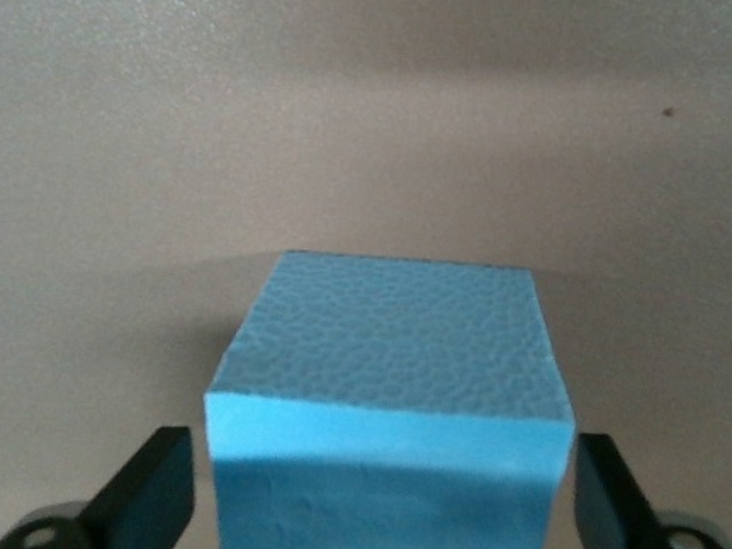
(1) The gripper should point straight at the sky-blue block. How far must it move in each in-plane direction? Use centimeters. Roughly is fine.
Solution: right by 0 cm, then up by 4 cm
